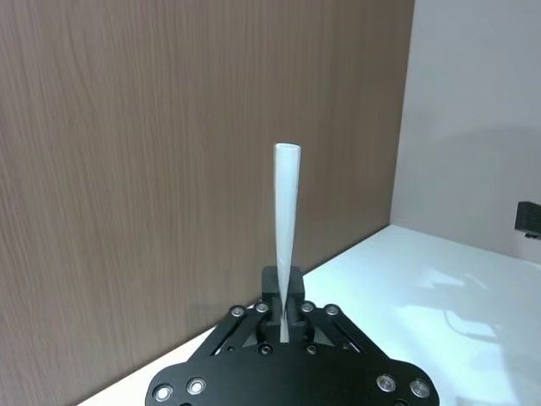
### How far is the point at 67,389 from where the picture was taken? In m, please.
~0.342 m

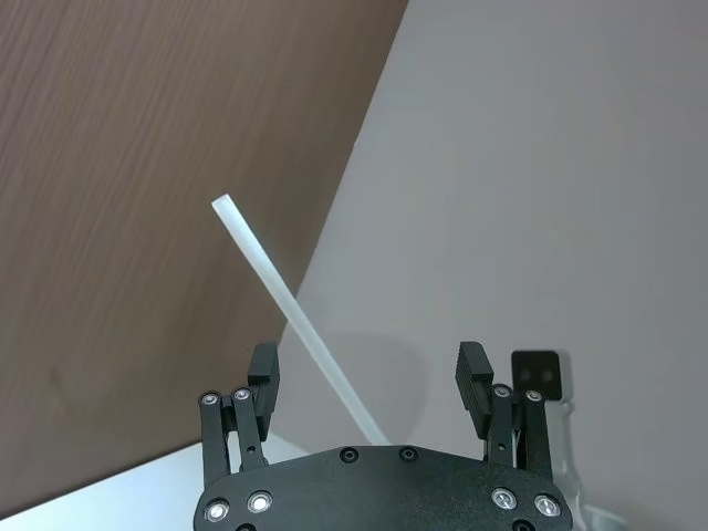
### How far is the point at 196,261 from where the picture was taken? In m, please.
~0.547 m

